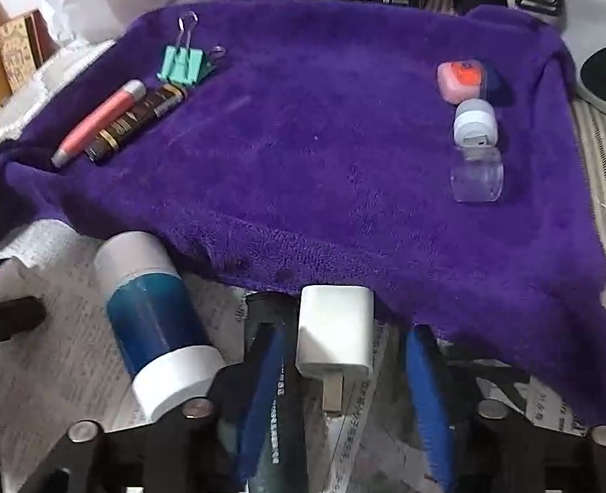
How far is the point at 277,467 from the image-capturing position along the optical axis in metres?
0.12

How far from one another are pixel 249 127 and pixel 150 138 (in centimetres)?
6.8

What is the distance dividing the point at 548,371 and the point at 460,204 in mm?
88

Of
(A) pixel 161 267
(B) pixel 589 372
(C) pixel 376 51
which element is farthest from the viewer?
(C) pixel 376 51

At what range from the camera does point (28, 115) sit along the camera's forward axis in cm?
30.7

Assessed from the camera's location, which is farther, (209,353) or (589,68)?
(589,68)

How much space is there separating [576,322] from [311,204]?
0.413 feet

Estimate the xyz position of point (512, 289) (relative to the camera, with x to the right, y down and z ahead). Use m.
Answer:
(0.066, 0.014, 0.111)

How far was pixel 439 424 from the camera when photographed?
74 mm

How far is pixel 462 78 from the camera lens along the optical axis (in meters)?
0.20

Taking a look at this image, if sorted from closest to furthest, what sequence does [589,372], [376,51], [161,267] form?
1. [589,372]
2. [161,267]
3. [376,51]

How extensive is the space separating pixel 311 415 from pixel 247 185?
0.12 metres

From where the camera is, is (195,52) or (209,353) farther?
(195,52)

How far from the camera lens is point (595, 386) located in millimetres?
102

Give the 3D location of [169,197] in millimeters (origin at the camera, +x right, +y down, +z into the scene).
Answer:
(-72, -26, 200)

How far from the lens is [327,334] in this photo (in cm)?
12.7

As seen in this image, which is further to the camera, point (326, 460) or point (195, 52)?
point (195, 52)

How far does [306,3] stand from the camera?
0.25 m

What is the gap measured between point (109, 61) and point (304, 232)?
23.2 centimetres

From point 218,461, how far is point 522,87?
0.822 feet

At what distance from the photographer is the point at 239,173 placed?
202 millimetres

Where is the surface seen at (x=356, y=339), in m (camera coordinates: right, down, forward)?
(0.017, 0.030, 0.124)

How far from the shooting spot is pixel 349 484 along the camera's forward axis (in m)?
0.12
